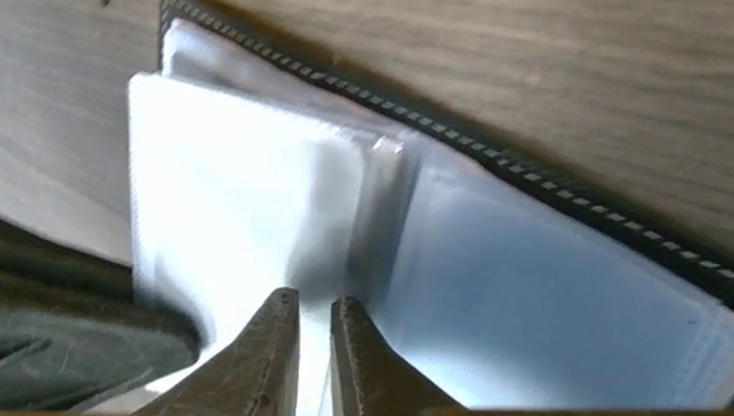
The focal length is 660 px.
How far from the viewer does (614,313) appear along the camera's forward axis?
0.374ft

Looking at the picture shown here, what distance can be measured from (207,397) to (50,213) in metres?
0.218

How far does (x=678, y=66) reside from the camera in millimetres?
99

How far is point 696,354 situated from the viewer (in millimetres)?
108

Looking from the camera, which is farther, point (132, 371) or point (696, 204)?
point (132, 371)

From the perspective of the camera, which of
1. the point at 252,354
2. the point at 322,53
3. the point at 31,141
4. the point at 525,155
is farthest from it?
the point at 31,141

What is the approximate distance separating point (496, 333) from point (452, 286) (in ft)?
0.041

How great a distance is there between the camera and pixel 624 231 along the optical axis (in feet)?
0.364

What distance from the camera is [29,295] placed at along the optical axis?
0.480ft

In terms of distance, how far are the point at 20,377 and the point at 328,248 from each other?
0.083 meters

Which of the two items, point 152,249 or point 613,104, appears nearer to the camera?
point 613,104

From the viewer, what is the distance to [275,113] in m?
0.134

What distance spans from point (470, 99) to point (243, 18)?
62 millimetres

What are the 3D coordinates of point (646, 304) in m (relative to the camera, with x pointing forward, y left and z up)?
(0.111, -0.046, -0.016)

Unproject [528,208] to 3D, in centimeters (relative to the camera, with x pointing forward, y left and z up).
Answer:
(11.9, -2.9, 0.0)

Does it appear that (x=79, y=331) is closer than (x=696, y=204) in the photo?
No

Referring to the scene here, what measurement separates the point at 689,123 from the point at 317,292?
0.262 feet

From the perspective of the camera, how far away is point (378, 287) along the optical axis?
0.141m

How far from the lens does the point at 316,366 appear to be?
155 millimetres

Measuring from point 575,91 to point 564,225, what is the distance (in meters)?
0.023

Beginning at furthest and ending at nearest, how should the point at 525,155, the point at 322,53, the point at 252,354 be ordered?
the point at 322,53
the point at 525,155
the point at 252,354

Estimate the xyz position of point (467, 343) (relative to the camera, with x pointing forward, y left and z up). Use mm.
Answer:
(134, -20, -28)

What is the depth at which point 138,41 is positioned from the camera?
0.185 m
